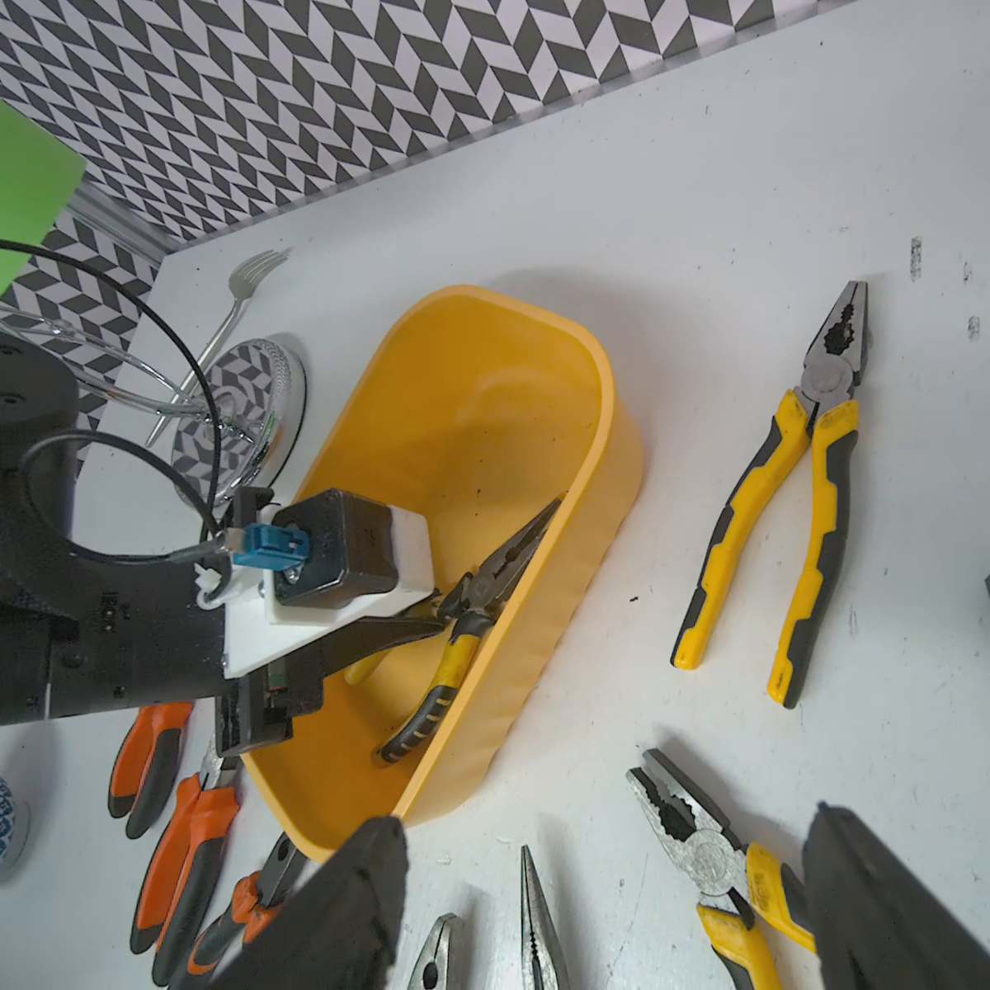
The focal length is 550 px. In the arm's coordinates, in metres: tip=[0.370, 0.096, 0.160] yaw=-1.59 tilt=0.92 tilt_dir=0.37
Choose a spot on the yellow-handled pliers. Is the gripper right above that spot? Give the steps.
Yellow-handled pliers: pixel (751, 888)
Spot straight below the gripper: (742, 778)
Error right in the picture ≈ 0.002 m
Error up in the picture ≈ -0.034 m
Picture right, in the arm's axes = (cos(yaw), sin(yaw)) = (cos(-1.59), sin(-1.59)) = (-0.019, -1.000)
Picture up, in the arm's axes = (-sin(yaw), cos(yaw)) = (1.000, -0.019)
Move = error right × picture right + error up × picture up = 0.002 × (-0.019, -1.000) + (-0.034) × (1.000, -0.019) = (-0.034, -0.001) m
New position = tip + move = (0.370, 0.096) + (-0.034, -0.001) = (0.336, 0.095) m
Length of the move = √((-0.034)² + (-0.001)²) = 0.034 m
Lined up (within 0.02 m)? 0.034 ≥ 0.02, so no
